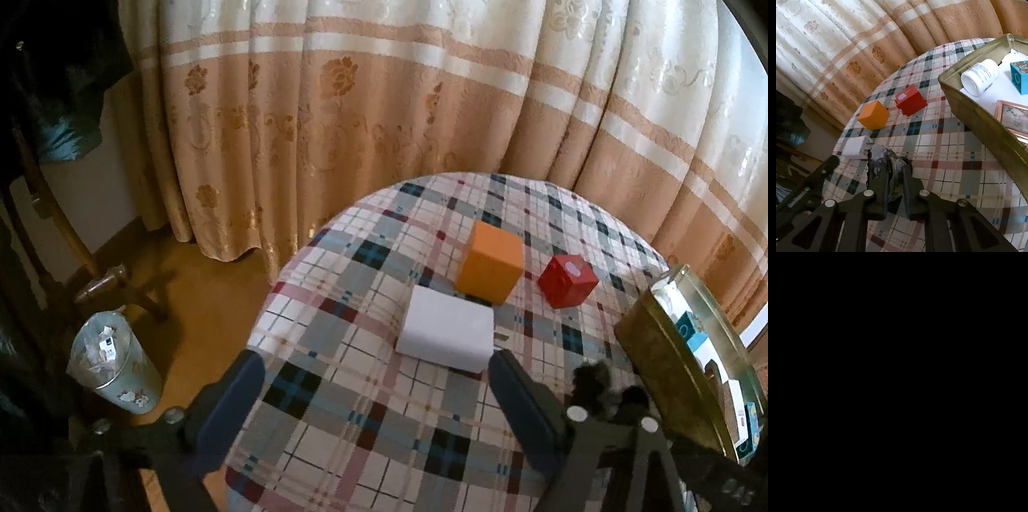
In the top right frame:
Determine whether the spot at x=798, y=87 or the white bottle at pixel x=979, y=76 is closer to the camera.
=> the white bottle at pixel x=979, y=76
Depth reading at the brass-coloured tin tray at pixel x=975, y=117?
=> 3.9 inches
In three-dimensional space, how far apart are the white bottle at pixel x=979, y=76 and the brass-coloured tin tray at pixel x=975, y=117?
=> 2.4 inches
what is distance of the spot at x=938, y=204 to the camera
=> 2.4 inches
